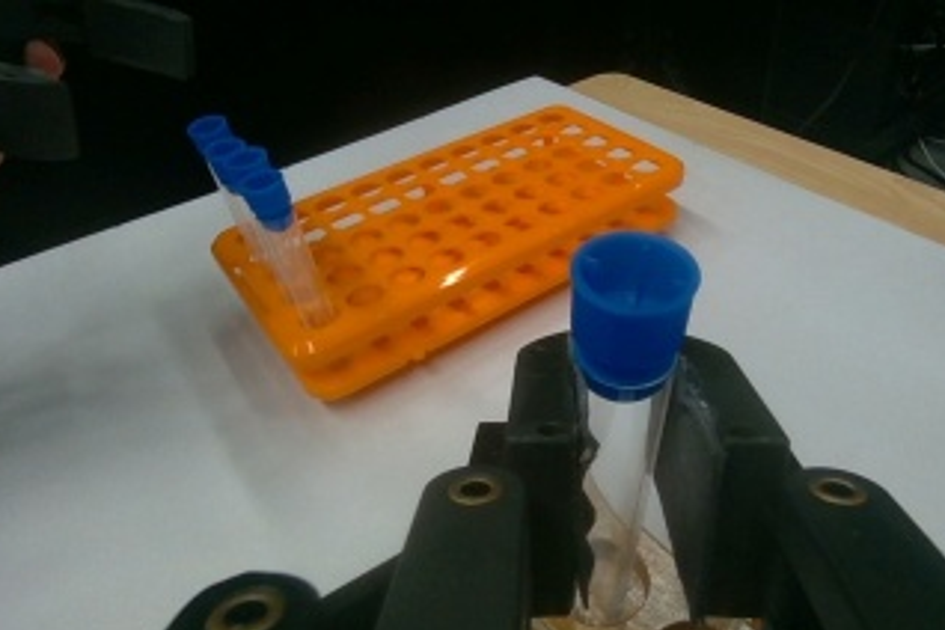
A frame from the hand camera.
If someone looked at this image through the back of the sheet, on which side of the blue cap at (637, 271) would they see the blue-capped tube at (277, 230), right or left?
right

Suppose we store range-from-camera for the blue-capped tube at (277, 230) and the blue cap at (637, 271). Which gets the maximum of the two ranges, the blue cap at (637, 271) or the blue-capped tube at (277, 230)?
the blue-capped tube

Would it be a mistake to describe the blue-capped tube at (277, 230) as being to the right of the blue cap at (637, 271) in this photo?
yes

